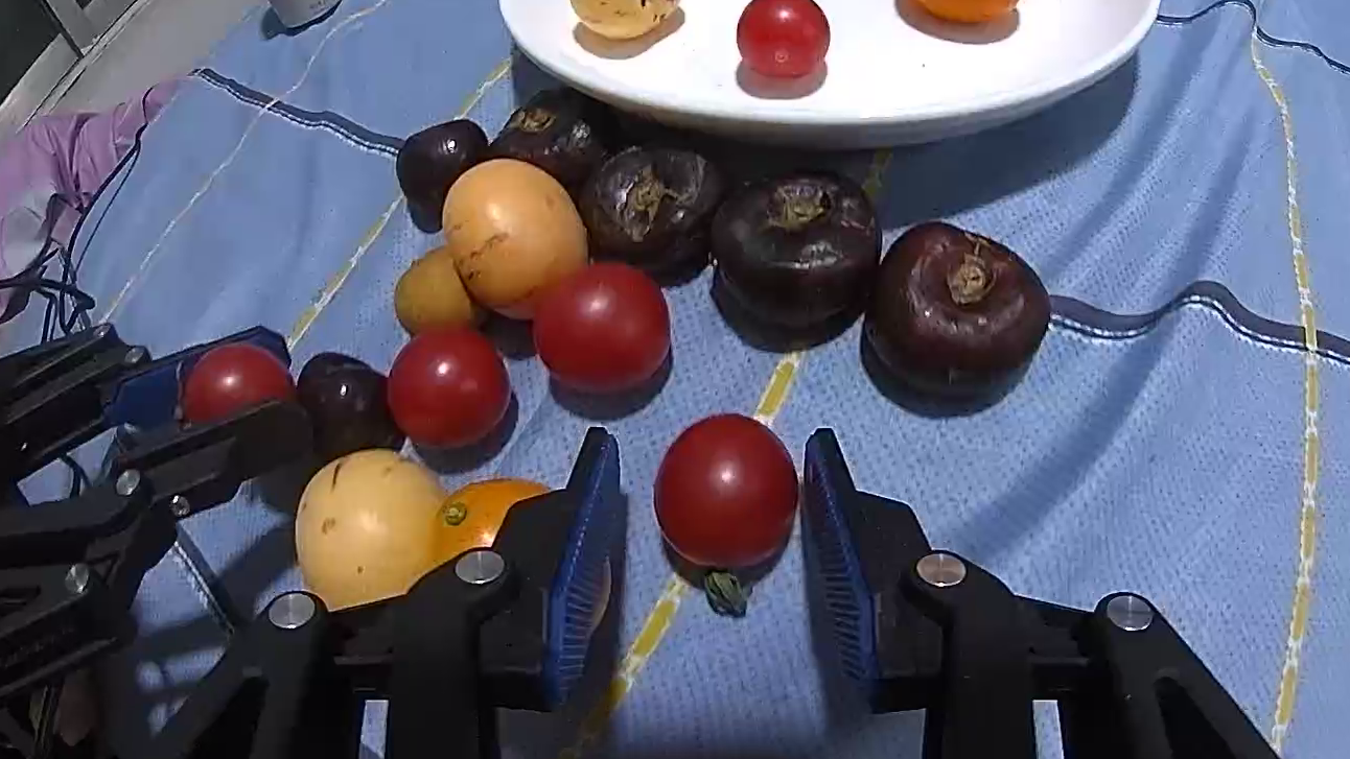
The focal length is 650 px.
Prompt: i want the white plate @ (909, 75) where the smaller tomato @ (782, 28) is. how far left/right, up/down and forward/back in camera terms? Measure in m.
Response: 0.043 m to the left / 0.009 m up / 0.012 m back

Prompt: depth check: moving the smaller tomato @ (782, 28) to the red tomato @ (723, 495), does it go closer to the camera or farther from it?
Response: closer

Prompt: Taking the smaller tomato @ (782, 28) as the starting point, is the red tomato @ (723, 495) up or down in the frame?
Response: down

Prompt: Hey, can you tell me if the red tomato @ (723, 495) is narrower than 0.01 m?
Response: no

